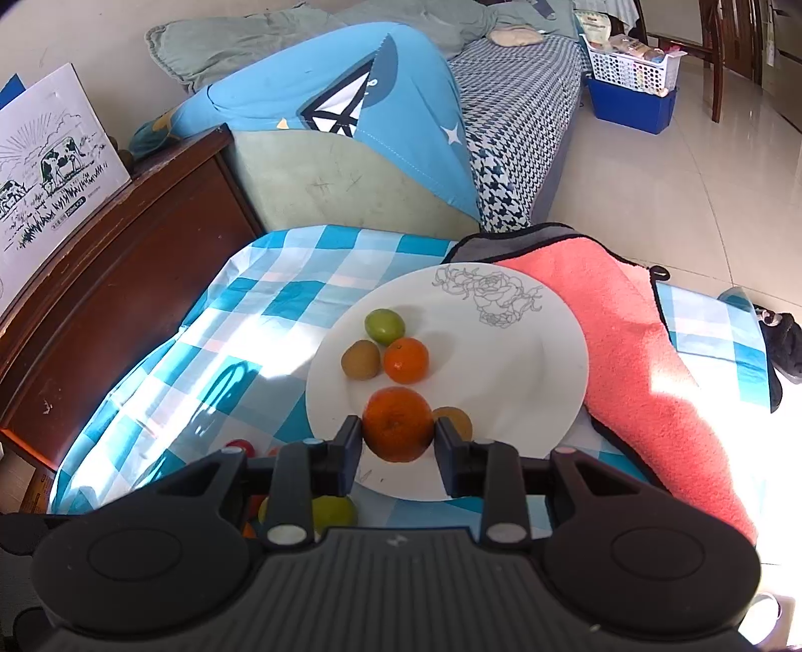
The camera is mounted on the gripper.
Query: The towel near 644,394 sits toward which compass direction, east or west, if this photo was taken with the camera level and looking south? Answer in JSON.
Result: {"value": "west"}
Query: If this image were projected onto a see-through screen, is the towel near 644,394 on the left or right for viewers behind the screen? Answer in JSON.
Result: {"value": "left"}
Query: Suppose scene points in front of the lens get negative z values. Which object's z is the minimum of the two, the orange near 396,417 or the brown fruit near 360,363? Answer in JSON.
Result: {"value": "the brown fruit"}
